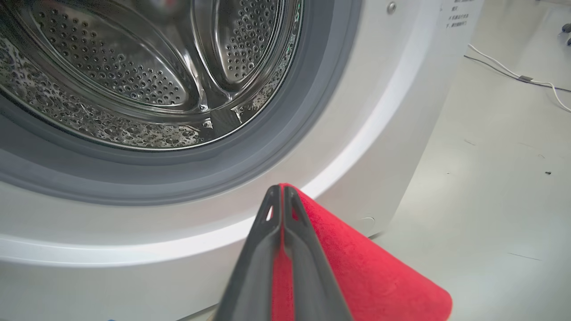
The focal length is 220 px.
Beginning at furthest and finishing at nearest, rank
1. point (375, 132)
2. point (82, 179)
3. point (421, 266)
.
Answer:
point (421, 266), point (375, 132), point (82, 179)

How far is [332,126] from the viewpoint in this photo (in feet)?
0.801

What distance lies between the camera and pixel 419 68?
22.0 cm

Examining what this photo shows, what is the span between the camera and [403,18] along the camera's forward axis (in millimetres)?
186

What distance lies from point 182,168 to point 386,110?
0.239 metres

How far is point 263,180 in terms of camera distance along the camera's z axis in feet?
0.875

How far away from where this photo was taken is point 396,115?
260 millimetres

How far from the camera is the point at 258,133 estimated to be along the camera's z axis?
9.52 inches

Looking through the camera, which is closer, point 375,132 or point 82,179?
point 82,179

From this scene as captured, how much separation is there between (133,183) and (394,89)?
0.290 meters

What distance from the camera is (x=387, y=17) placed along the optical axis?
187 millimetres

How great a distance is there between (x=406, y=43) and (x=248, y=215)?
10.27 inches

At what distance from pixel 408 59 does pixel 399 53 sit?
0.014 metres

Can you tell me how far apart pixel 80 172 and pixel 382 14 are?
1.004 ft

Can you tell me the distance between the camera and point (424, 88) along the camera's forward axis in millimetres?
242

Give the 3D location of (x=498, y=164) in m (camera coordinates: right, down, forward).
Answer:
(0.654, -0.021, 0.640)

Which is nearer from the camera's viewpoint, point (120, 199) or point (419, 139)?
point (120, 199)

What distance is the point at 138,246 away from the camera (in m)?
0.258

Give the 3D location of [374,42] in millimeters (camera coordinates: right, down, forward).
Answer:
(83, -121, 199)

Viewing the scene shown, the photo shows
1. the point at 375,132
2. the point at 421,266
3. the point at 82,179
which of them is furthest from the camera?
the point at 421,266

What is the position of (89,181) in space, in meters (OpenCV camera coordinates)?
(-0.184, 0.010, 0.196)

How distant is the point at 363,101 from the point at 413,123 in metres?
0.098
